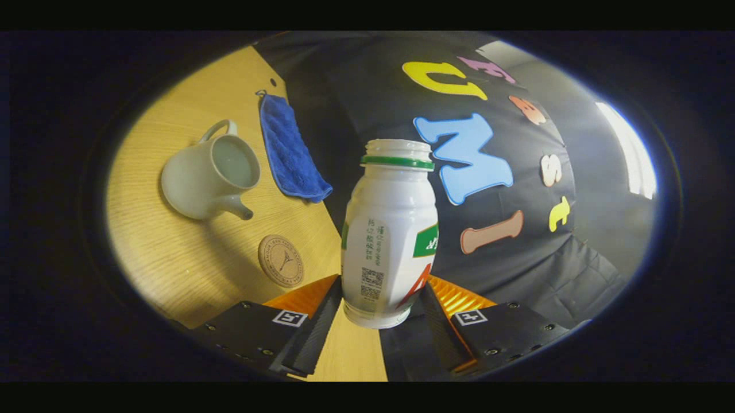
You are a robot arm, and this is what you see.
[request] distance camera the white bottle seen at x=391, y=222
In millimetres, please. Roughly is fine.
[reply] 86 mm.
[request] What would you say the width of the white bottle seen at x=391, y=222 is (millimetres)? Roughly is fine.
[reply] 56 mm.
